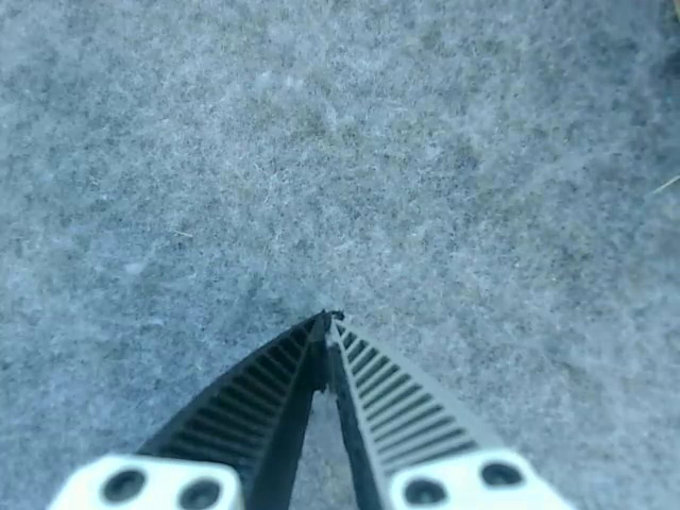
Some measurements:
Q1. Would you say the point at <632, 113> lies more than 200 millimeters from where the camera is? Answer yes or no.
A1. No

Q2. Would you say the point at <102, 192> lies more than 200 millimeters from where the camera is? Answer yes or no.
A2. No

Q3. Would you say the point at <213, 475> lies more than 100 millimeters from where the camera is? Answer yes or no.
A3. No

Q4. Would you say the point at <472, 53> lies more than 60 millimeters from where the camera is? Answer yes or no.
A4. Yes

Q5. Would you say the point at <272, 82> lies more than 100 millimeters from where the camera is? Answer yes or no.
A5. Yes

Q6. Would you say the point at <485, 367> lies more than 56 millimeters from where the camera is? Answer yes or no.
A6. Yes

